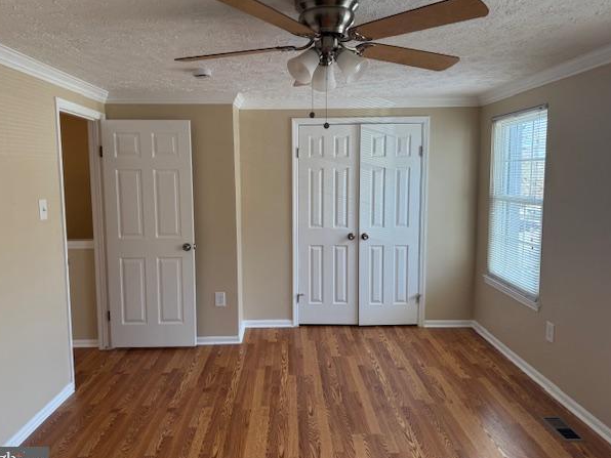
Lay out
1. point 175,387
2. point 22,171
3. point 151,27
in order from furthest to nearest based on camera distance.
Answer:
1. point 175,387
2. point 22,171
3. point 151,27

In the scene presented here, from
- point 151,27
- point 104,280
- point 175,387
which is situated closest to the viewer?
point 151,27

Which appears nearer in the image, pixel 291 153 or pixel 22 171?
pixel 22 171

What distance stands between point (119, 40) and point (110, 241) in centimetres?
193

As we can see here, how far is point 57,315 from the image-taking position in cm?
279

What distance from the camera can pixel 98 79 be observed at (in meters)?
3.01

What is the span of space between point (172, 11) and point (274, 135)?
228 cm

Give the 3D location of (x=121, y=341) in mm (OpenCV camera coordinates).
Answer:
(-1615, 989, 3683)

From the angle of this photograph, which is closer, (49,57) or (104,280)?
(49,57)

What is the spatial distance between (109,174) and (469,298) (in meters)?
3.53

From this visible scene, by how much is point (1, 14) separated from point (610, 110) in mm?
3065

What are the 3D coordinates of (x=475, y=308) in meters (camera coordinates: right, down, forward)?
(1.67, 0.79, 4.20)

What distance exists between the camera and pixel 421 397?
2901mm

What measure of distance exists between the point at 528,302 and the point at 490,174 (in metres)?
1.20

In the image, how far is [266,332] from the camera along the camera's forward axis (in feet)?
13.5

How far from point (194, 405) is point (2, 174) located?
1797 mm

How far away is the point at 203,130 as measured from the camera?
362 centimetres

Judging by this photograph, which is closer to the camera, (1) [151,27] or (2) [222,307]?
(1) [151,27]

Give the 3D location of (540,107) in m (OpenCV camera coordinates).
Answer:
(1.66, -0.86, 3.02)

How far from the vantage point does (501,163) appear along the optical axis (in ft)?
12.1

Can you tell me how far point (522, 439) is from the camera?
2.44 metres

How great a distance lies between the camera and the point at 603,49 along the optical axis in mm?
2373

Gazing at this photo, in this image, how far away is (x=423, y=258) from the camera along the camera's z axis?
4165mm
